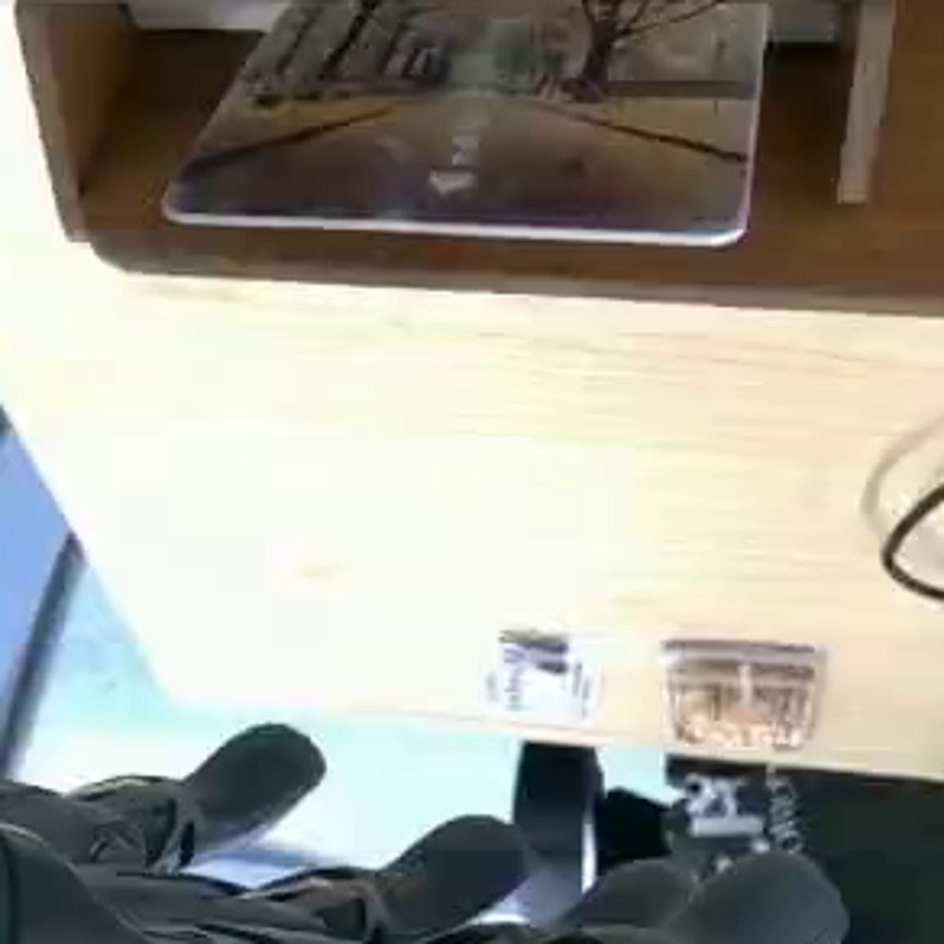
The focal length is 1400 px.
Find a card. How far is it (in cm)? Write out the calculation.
Location: (476, 111)
Opposite edges: (218, 105), (757, 123)
Apparent size = sqrt((757 - 218)^2 + (123 - 105)^2) = 539 px
Real size: about 5.5 cm
Distance = focal length * real size / apparent size = 1400 * 5.5 / 539 = 14.3 cm
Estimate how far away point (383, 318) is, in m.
0.397
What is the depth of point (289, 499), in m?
0.494
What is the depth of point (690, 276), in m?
0.162
